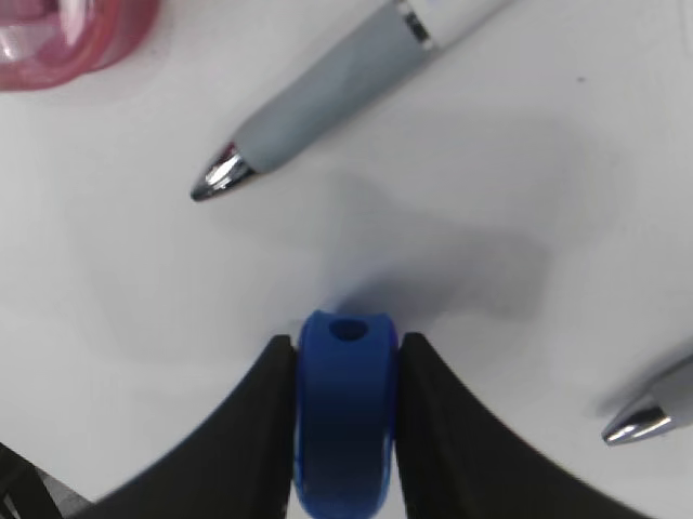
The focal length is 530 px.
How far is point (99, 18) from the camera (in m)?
0.087
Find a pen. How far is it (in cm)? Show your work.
Location: (337, 81)
Edges: (322, 57), (358, 108)
Span in the image = √((358 − 322)² + (108 − 57)²) = 62 px
Real span ≈ 1.1 cm
Depth = focal length × real span ÷ span in the image = 530 × 1.1 ÷ 62 = 9.4 cm
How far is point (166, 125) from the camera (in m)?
0.111
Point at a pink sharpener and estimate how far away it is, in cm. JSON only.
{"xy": [60, 37], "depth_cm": 9.0}
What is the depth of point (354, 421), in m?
0.099
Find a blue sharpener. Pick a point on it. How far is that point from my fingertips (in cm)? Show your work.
Where the fingertips would meet: at (343, 350), depth ≈ 12.1 cm
Blue sharpener: at (344, 415), depth ≈ 9.9 cm
Ahead = object depth − fingertip depth = 9.9 − 12.1 = -2.2 cm
Right of the fingertips ≈ 0.0 cm
Down from the fingertips ≈ 0.7 cm
Straight-line distance = √(ahead² + right² + down²) = √((-2.2)² + 0.0² + 0.7²) = 2.3 cm
